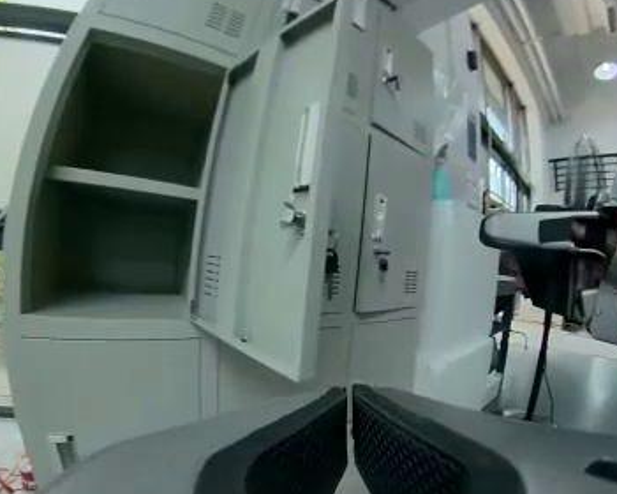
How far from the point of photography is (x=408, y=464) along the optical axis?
6.3 cm

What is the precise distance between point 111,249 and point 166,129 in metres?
0.354

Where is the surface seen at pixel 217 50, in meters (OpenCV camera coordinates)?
(-0.163, -0.339, 0.399)

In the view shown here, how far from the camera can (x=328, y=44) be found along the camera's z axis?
269 millimetres

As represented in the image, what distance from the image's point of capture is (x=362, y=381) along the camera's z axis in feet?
1.951

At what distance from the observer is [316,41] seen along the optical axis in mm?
287

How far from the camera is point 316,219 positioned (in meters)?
0.241

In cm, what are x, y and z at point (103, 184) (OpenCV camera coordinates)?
(-28.5, -8.8, 32.5)

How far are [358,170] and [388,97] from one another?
0.824ft

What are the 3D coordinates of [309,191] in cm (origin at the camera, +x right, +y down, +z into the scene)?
(0.0, -5.3, 24.9)

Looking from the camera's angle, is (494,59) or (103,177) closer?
(103,177)

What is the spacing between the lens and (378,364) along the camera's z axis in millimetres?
624

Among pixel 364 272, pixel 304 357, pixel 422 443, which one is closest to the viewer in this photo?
pixel 422 443

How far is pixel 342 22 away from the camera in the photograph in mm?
264

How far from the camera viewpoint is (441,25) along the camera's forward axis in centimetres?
171.2

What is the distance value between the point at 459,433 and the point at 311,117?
28.4 centimetres

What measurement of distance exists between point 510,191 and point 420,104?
12.933 ft

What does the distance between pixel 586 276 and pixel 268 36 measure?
0.616 meters

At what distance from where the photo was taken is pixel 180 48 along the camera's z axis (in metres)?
0.366

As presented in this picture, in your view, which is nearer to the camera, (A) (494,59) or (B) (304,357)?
(B) (304,357)

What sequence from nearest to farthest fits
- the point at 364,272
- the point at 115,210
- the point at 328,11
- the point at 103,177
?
1. the point at 328,11
2. the point at 103,177
3. the point at 364,272
4. the point at 115,210

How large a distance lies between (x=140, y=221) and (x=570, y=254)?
85.3 cm

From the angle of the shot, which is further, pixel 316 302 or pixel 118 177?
pixel 118 177
